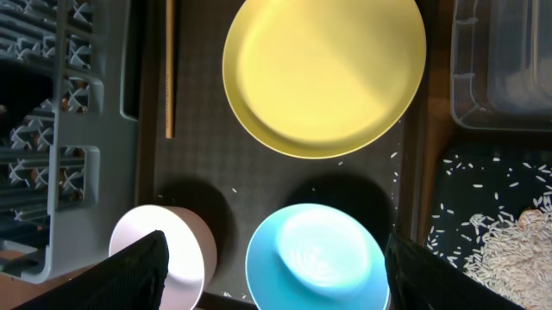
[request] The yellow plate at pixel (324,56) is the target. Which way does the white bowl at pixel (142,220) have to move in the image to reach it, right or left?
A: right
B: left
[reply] A
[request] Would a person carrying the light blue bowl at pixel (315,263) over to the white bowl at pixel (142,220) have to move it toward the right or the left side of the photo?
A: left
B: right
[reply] A
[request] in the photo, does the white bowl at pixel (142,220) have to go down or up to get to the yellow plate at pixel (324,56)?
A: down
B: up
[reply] B
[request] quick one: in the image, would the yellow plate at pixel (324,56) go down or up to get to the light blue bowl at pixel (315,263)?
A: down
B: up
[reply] A
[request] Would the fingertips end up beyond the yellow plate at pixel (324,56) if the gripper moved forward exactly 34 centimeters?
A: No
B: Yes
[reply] B
